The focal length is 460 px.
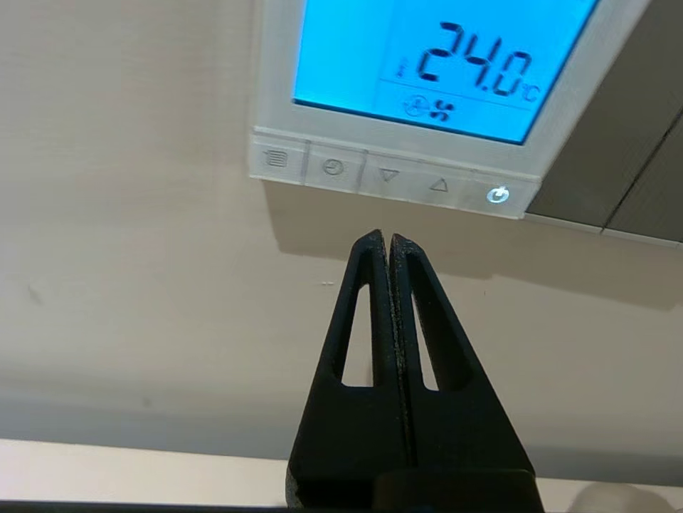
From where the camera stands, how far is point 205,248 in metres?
0.18

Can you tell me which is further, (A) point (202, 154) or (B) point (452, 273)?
(B) point (452, 273)

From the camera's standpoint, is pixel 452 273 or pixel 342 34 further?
pixel 452 273

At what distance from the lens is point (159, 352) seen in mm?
225

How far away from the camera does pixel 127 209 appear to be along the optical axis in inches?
6.50

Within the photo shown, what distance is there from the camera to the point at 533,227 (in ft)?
0.55

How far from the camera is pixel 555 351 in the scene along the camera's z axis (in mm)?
223

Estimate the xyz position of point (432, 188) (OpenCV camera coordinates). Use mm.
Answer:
(27, -20, 137)

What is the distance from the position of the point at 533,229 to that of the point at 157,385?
200 mm

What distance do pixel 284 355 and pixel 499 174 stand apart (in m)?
0.14

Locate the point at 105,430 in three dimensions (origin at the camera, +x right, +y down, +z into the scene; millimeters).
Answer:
(-143, 105, 279)

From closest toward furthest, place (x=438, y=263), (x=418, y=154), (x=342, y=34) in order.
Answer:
(x=342, y=34) < (x=418, y=154) < (x=438, y=263)

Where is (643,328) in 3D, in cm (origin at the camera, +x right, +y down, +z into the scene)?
(14.1, 3.4, 21.0)

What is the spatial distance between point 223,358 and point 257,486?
7.1 cm

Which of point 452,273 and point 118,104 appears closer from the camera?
point 118,104

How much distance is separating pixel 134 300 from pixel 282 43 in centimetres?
13.6

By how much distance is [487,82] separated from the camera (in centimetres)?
11.6

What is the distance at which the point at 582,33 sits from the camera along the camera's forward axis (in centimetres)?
10.8

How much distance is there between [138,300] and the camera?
7.84 inches

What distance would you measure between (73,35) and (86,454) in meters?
0.20

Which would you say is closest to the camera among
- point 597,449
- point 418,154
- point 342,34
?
point 342,34

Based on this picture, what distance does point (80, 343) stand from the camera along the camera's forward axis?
0.22 meters

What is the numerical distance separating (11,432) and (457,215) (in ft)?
0.97
